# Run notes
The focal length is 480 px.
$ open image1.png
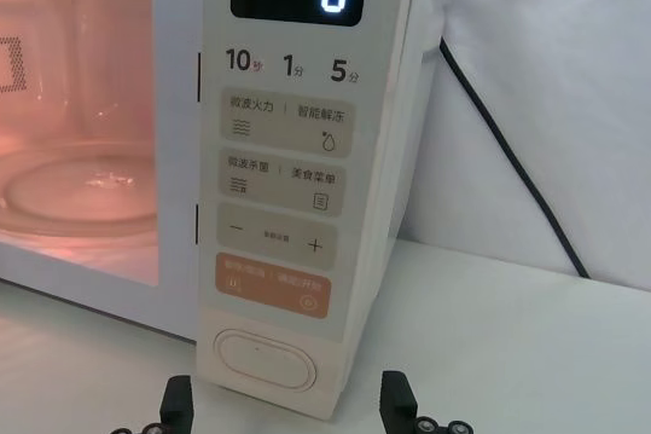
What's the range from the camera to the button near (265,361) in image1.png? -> The photo places the button near (265,361) in image1.png at a depth of 252 millimetres.
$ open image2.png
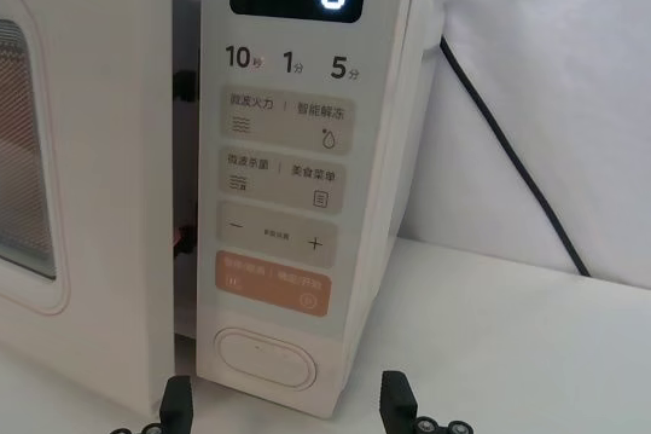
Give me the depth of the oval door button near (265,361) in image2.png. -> In camera coordinates, the oval door button near (265,361) in image2.png has a depth of 252 millimetres.
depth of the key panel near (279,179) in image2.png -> Relative to the camera, the key panel near (279,179) in image2.png sits at a depth of 209 millimetres.
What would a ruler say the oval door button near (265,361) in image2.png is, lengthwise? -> Along its longest axis, the oval door button near (265,361) in image2.png measures 56 millimetres.
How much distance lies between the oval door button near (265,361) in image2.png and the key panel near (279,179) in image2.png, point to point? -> distance from the oval door button near (265,361) in image2.png to the key panel near (279,179) in image2.png is roughly 102 millimetres
